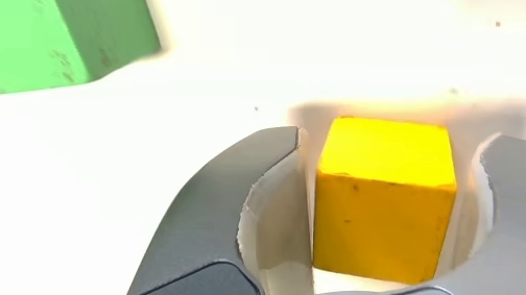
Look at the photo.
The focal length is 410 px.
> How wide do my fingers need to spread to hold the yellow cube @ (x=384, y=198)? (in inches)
about 1.5 in
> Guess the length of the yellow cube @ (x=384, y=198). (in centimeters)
about 5.4 cm
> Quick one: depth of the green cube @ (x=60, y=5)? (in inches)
about 4.3 in
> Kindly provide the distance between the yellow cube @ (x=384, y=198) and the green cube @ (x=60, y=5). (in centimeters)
about 10.2 cm
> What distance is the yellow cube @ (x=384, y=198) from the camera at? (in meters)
about 0.111 m
